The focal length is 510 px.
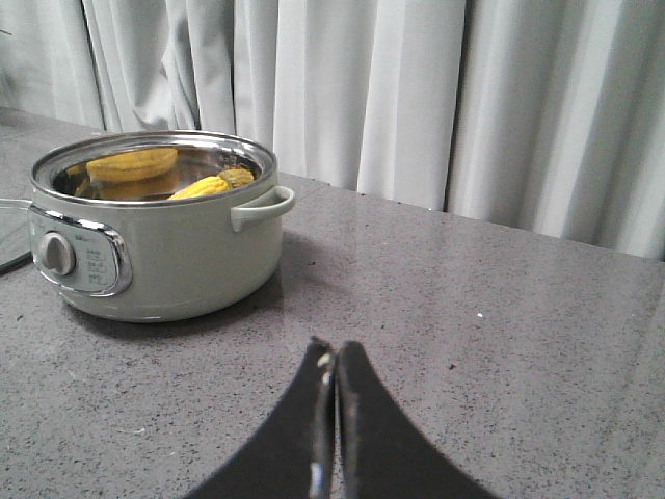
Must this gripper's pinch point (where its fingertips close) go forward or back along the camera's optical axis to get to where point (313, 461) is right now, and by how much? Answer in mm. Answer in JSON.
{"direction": "back", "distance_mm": 46}

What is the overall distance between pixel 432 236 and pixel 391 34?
0.289 meters

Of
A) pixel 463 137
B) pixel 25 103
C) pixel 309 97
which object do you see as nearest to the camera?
pixel 463 137

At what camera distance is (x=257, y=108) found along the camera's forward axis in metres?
0.894

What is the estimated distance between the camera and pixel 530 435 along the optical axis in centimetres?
39.3

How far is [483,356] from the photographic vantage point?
47.6 cm

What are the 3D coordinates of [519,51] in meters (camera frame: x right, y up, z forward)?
(0.237, 0.243, 0.666)

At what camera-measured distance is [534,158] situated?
2.397 feet

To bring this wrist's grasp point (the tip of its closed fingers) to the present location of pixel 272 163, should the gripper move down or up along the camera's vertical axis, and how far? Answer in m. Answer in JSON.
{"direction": "up", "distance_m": 0.112}

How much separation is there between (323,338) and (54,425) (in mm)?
230

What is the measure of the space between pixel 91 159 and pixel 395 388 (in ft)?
1.330

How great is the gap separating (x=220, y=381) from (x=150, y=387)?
5.7 centimetres

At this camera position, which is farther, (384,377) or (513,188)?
(513,188)

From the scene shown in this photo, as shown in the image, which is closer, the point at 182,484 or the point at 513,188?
the point at 182,484

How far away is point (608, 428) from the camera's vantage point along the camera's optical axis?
0.402 m

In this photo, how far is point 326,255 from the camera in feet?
2.121

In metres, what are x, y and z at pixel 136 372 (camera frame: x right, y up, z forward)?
(-0.171, -0.114, 0.438)

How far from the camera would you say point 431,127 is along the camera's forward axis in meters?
0.744

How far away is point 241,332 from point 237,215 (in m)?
0.116

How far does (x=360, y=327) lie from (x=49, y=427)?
0.273m

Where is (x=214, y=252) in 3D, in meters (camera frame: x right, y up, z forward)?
(-0.111, -0.012, 0.465)

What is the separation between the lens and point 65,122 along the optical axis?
117.7 cm

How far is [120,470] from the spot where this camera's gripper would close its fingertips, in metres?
0.304

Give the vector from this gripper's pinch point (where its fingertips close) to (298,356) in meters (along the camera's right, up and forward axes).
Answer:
(-0.035, -0.075, 0.348)

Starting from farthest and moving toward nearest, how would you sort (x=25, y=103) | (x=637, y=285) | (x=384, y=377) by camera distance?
(x=25, y=103), (x=637, y=285), (x=384, y=377)

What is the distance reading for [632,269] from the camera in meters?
0.643

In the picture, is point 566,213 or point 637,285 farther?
point 566,213
